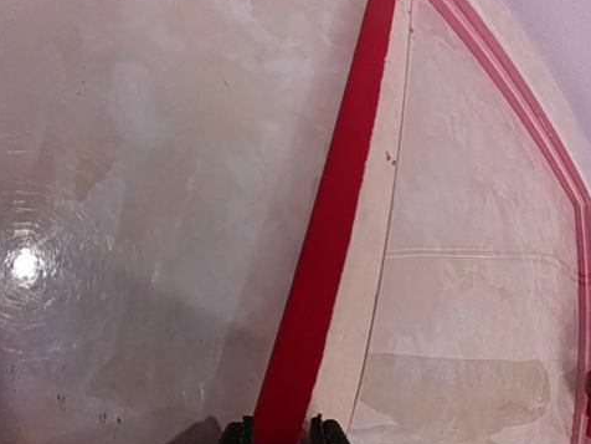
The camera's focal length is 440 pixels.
What depth would a depth sensor at the camera report for the point at (231, 126)? Roughly is fine. Answer in a sentence.
Answer: The camera is 5 inches from the point at (231, 126).
Do you think the point at (315, 342) or the point at (443, 18) is closer to the camera? Tell me briefly.
Answer: the point at (315, 342)
how far is it the point at (474, 355) to the point at (231, 126)
Roughly is fine. Tell me briefly.
Answer: 6 inches or so.
What's the length of the vector from the point at (443, 18) to the point at (315, 342)? Roughly is fine. Answer in a sentence.
Answer: I'd say 9 inches.
Let me know the depth of the point at (474, 355). Roughly is fine. Tell me briefly.
Answer: Maybe 7 inches.
